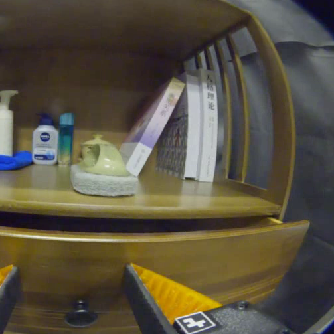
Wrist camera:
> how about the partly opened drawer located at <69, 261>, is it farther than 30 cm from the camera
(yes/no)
no
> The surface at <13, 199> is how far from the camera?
15.2 cm
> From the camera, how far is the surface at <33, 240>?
10.4 cm
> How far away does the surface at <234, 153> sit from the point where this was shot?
40.4 cm
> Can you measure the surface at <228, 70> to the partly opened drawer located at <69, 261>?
46.0 cm
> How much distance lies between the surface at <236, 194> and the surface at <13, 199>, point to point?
30.9 cm
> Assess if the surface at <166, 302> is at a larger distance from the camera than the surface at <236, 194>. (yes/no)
no
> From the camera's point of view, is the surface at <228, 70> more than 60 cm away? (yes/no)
no
